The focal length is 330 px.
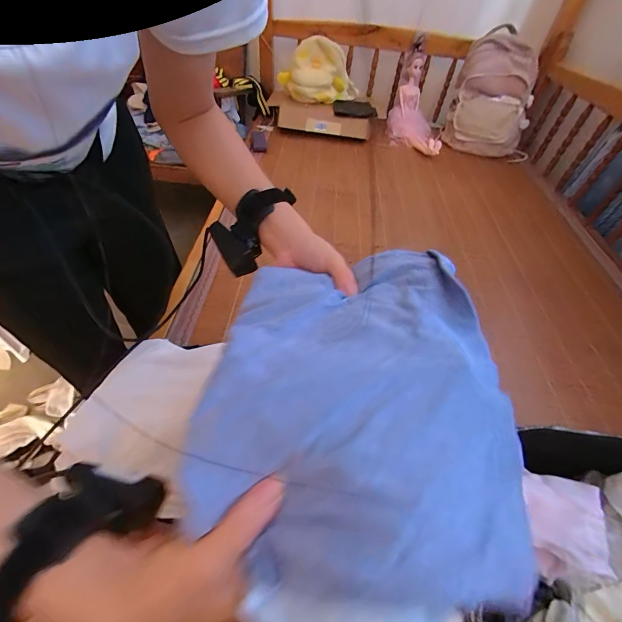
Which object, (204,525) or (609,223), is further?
(609,223)

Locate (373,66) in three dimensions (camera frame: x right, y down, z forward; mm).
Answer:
(268, -1048, 1396)

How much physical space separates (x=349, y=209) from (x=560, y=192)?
31.37 inches

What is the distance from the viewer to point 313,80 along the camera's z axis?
1.300 m

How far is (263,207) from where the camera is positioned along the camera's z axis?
350 millimetres

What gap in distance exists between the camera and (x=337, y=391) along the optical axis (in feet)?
0.639

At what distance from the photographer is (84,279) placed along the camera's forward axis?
474 millimetres

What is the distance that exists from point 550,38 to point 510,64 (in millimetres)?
342

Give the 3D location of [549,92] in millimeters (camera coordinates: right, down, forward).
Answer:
(916, -841, 1248)

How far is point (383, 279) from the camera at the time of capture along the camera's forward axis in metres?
0.279

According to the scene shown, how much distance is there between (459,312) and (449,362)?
5.2cm

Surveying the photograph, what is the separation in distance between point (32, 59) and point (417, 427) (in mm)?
279

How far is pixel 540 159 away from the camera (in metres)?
1.261

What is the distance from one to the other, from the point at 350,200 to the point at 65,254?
2.579ft

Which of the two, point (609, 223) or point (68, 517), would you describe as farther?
point (609, 223)

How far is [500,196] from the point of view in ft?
3.773

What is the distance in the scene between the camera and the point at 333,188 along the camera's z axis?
1.071 m

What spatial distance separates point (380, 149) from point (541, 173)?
2.025 feet

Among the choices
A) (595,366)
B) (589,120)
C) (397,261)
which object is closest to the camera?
(397,261)

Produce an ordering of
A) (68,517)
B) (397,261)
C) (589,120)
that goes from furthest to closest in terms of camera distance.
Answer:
(589,120)
(397,261)
(68,517)

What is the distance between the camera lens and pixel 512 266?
865 millimetres

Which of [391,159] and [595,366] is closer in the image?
[595,366]

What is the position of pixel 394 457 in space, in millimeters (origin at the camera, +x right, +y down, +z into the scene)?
(43, 76, 170)
